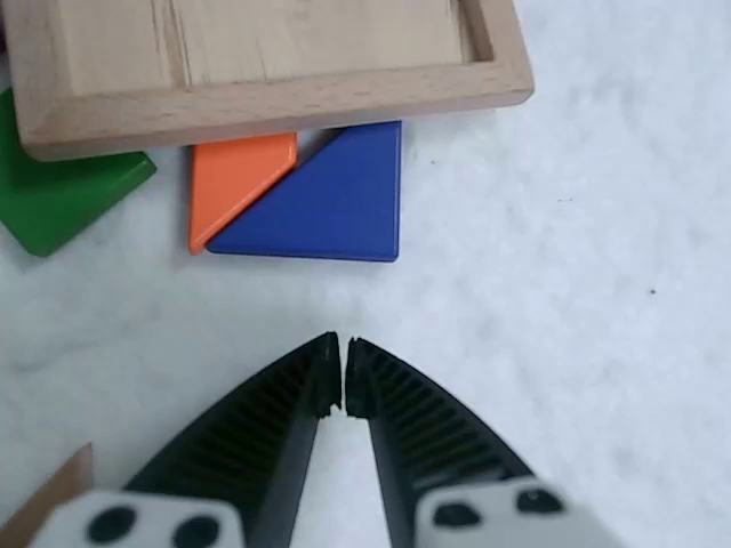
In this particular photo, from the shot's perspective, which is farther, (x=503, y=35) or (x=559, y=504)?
(x=503, y=35)

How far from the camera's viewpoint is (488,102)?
0.140 meters

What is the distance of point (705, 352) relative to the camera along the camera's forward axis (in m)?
0.147

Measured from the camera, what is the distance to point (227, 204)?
0.128m

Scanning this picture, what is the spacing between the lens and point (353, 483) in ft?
0.436

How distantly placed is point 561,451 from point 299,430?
3.04 inches

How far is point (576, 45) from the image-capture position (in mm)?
152

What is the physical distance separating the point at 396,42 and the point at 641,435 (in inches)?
5.01

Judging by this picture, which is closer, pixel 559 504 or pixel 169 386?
pixel 559 504

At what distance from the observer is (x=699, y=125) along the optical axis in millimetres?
154

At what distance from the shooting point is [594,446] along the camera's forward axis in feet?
0.461

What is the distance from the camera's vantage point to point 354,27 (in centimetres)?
14.0

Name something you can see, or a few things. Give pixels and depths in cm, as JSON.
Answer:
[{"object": "blue triangle", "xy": [326, 200], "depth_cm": 13.2}, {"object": "wooden tray", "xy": [287, 105], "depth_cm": 12.5}]

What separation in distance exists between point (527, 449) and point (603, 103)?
101mm

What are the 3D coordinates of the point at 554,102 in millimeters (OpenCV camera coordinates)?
(51, -50, 150)

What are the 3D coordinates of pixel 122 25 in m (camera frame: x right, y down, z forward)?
(-0.062, -0.060, 0.125)

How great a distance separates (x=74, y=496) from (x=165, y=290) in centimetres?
5.3

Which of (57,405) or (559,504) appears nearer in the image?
(559,504)
